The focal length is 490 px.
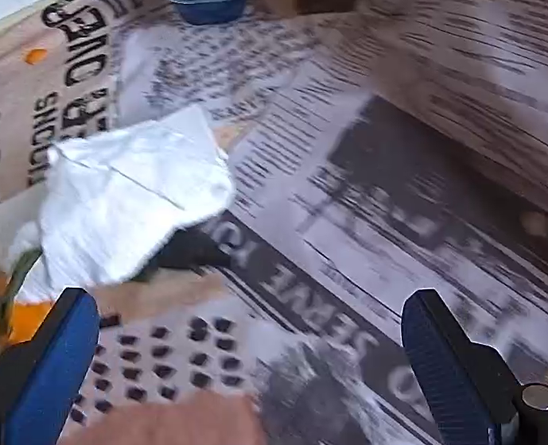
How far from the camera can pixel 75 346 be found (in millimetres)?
100

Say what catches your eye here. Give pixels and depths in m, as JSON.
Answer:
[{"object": "newspaper", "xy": [340, 427], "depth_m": 0.203}]

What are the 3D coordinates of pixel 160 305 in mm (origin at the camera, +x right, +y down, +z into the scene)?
(-59, 44, 249)

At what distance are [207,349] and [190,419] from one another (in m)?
0.036

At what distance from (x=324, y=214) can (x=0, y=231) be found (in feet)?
0.659

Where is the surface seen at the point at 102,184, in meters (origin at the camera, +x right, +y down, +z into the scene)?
(-0.079, -0.017, 0.215)

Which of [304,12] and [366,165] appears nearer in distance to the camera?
[366,165]

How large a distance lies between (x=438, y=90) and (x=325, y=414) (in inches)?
6.99

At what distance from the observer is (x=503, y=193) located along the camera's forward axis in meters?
0.233

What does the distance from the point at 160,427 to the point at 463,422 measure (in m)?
0.176

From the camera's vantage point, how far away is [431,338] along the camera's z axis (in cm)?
10.0

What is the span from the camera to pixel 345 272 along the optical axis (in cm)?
23.6

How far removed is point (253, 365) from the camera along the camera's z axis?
0.225 m

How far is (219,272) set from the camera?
25.0 cm

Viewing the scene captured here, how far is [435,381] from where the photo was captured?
0.097m

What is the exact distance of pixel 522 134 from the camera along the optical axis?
20.7 centimetres

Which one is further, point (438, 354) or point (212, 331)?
point (212, 331)
